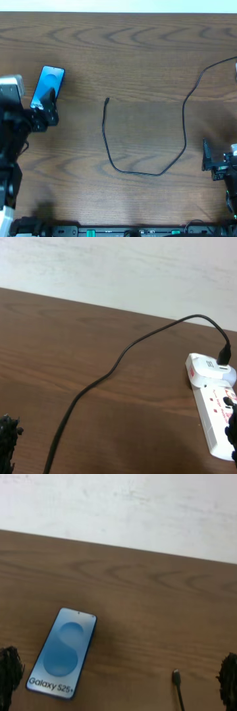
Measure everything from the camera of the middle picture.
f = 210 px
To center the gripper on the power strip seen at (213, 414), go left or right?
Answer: right
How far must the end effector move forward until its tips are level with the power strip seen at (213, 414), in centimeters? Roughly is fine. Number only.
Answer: 17
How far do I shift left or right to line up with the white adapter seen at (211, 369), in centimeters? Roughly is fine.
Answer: 15 right
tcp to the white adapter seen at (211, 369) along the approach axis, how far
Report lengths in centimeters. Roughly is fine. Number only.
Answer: 22
